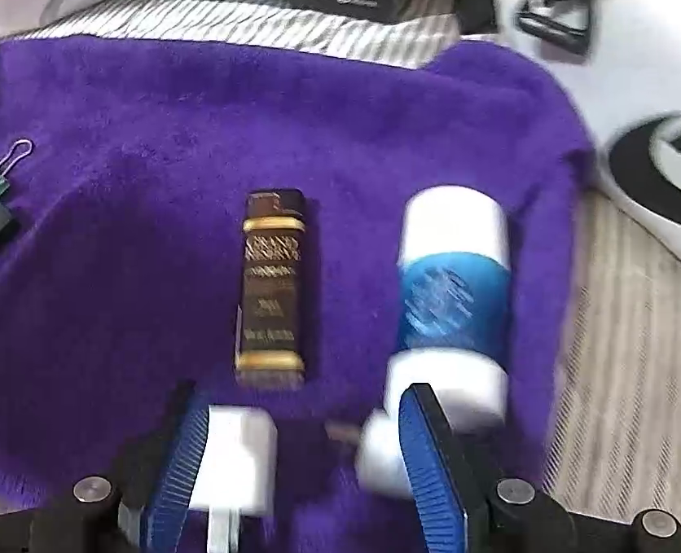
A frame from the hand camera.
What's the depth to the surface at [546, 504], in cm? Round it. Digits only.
7
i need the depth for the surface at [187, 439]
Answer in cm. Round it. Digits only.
10
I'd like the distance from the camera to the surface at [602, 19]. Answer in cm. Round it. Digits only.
15
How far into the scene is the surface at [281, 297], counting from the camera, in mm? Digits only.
175
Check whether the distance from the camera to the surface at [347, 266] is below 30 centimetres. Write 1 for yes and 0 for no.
1
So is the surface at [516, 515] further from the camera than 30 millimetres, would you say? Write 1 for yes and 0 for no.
1
